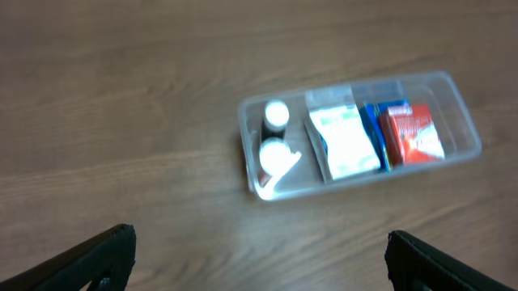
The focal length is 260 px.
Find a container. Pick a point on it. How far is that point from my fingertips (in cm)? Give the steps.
Where the fingertips would meet: at (257, 239), depth ~ 9.5 cm
Container: at (429, 88), depth ~ 39.9 cm
Ahead = object depth - fingertip depth = 39.9 - 9.5 = 30.4 cm
Right of the fingertips ~ 25.9 cm
Down from the fingertips ~ -12.2 cm
Total distance = sqrt(ahead**2 + right**2 + down**2) = sqrt(30.4**2 + 25.9**2 + (-12.2)**2) = 41.8 cm
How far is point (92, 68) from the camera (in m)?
0.438
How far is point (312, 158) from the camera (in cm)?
42.8
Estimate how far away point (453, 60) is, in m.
0.518
